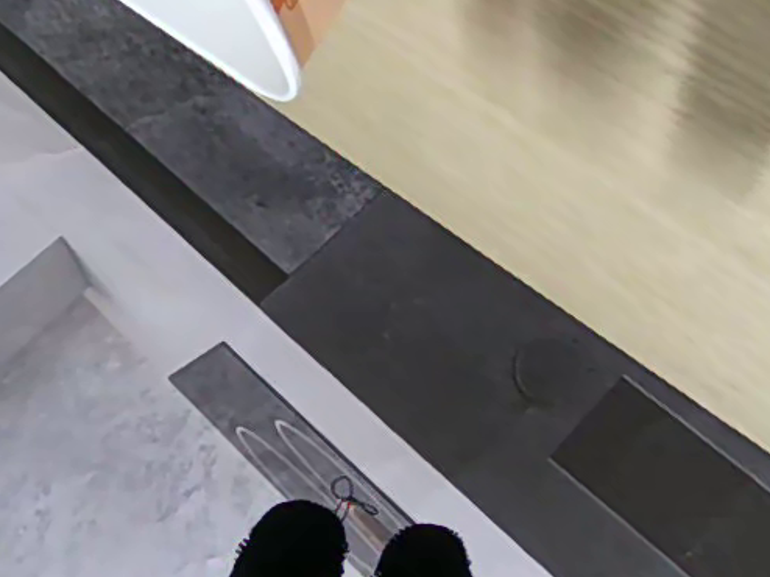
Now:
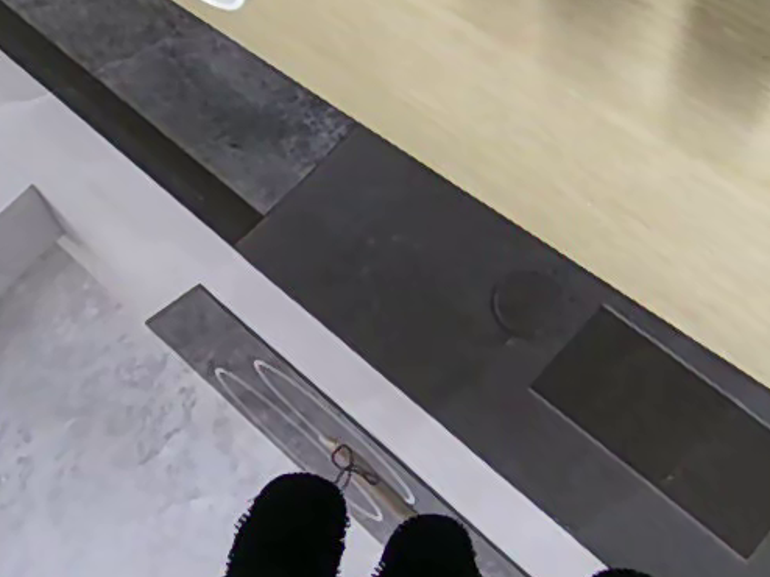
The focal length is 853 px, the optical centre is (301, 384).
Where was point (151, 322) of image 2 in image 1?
[174, 377]
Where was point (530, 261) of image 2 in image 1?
[551, 330]
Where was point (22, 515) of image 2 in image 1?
[38, 568]
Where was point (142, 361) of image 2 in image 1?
[164, 416]
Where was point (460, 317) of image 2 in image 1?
[481, 383]
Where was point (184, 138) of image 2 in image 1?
[211, 195]
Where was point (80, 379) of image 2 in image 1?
[100, 432]
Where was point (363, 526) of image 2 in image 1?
out of view
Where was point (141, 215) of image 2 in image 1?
[166, 271]
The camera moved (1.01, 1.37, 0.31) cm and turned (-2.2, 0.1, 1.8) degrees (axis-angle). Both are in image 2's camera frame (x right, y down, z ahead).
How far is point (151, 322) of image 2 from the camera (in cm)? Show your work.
Match in image 1: (174, 377)
Lens distortion: small
With the camera's turn undone = (174, 377) rotated by (2.2, -0.1, -1.8) degrees = (172, 348)
Disparity in y = 348 - 322 = 26 px
Pixels from centre = 348 - 384 = -36 px
Depth = (focal length * move down - pixels from centre * move ahead) / disparity = (853 * 1.37 - (-36) * 0.31) / 26 = (1168.61 - (-11.16)) / 26 = 1179.77 / 26 = 45.4 cm
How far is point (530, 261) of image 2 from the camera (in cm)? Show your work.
Match in image 1: (551, 330)
Lens distortion: small
With the camera's turn undone = (551, 330) rotated by (2.2, -0.1, -1.8) degrees = (548, 289)
Disparity in y = 289 - 261 = 28 px
Pixels from centre = 289 - 384 = -95 px
Depth = (focal length * move down - pixels from centre * move ahead) / disparity = (853 * 1.37 - (-95) * 0.31) / 28 = (1168.61 - (-29.45)) / 28 = 1198.06 / 28 = 42.8 cm
